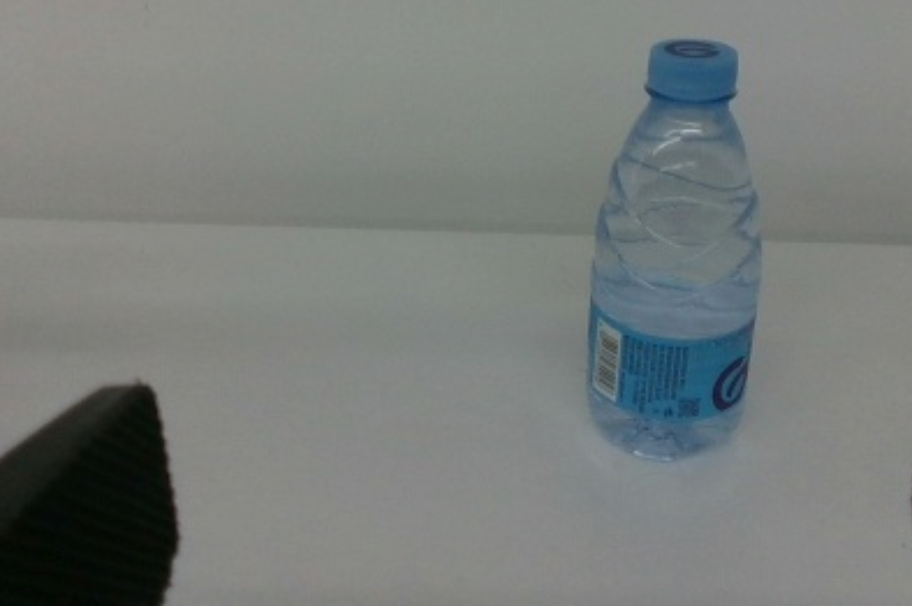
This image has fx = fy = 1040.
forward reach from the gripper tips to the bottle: 24.0 cm
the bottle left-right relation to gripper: Right
